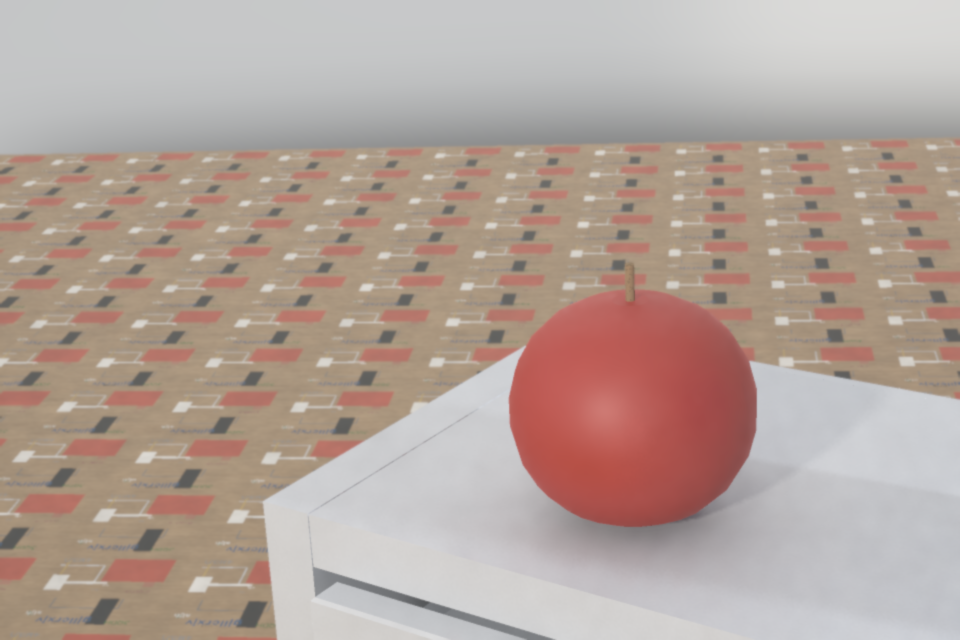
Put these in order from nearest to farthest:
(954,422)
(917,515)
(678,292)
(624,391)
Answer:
(624,391), (917,515), (954,422), (678,292)

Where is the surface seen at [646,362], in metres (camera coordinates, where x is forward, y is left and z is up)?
(0.447, -0.043, -0.011)

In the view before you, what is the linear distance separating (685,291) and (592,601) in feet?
11.09

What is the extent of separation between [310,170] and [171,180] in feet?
1.28

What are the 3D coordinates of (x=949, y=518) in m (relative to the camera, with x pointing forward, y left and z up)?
(0.474, -0.128, -0.054)

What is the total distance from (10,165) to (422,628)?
4897mm

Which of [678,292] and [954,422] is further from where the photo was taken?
[678,292]

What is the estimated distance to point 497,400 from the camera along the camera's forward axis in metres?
0.57

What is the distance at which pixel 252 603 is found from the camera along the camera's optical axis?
259.4cm

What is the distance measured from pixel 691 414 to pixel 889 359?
3015 mm

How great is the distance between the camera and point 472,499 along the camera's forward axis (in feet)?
1.64

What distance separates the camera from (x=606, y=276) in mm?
3919

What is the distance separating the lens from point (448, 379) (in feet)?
11.12

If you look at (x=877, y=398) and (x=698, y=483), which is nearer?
(x=698, y=483)

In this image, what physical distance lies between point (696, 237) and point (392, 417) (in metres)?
1.21

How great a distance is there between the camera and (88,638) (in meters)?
2.52

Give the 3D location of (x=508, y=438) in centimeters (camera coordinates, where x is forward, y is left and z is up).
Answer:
(53.9, -0.9, -3.7)

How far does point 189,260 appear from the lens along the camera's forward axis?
13.735 feet

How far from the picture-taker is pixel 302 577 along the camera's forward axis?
0.51m

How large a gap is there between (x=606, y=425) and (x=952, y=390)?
9.490 feet

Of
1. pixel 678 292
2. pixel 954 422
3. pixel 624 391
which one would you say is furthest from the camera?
pixel 678 292

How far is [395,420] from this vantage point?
3212 mm
